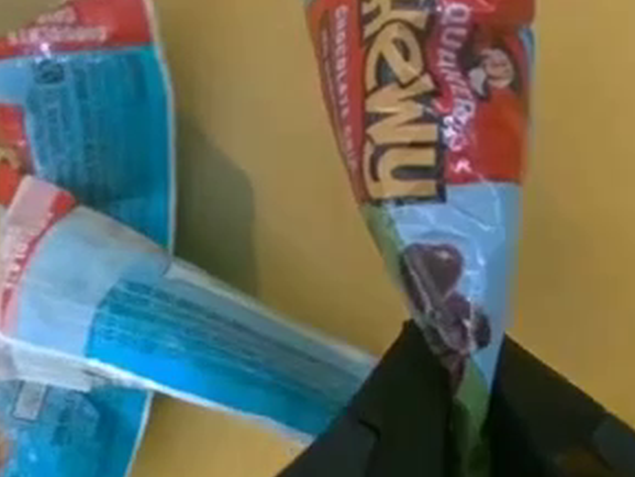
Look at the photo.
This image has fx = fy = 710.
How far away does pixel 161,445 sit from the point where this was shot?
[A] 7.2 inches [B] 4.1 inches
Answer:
[A] 7.2 inches
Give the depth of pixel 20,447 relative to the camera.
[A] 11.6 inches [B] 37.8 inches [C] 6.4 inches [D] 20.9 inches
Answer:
[C] 6.4 inches
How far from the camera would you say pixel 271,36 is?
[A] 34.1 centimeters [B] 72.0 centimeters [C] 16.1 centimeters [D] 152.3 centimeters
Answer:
[C] 16.1 centimeters
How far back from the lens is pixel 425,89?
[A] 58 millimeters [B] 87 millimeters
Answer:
[B] 87 millimeters
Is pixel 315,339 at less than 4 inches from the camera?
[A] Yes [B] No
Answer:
[B] No
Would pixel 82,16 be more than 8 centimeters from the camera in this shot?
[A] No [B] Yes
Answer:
[B] Yes
